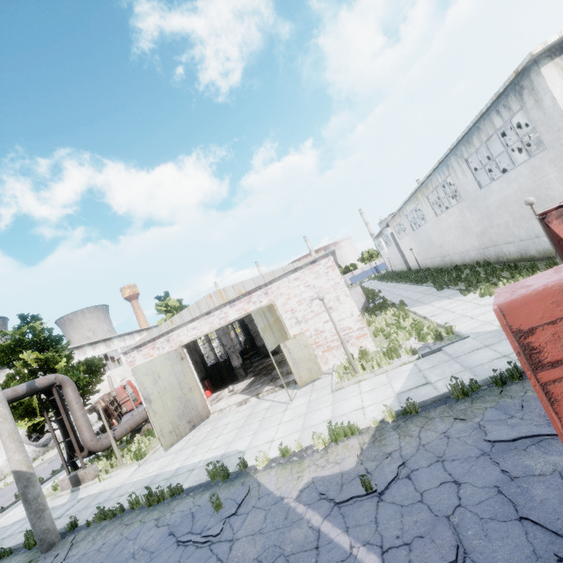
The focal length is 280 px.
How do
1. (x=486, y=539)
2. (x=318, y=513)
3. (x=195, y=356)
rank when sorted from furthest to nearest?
(x=195, y=356), (x=318, y=513), (x=486, y=539)

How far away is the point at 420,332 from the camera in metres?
11.7

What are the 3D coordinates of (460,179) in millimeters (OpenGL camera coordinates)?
(11834, 6775, -18609)

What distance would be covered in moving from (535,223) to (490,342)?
31.8 feet

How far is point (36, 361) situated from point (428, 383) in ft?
61.3

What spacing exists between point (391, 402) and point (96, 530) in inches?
369

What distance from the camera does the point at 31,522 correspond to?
842 cm

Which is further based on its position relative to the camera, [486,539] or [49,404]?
[49,404]

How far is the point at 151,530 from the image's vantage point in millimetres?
6996

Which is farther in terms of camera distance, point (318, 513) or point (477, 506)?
point (318, 513)

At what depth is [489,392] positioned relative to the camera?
6180mm

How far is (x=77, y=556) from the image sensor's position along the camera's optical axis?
24.2ft

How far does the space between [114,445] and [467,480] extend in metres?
14.9

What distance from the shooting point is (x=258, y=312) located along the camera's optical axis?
1184 centimetres

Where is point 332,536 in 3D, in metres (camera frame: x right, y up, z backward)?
(0.83, -4.11, -4.54)

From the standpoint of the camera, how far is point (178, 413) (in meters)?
13.3

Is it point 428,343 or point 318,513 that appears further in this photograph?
point 428,343

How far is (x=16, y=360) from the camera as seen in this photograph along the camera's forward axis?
14883 millimetres

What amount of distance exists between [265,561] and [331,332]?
9.31 m

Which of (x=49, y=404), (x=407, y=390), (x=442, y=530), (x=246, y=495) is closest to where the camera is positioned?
(x=442, y=530)

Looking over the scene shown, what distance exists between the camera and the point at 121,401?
30859 millimetres

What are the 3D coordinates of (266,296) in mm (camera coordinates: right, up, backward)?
(-718, -761, -13922)

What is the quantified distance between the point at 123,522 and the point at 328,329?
31.9 feet
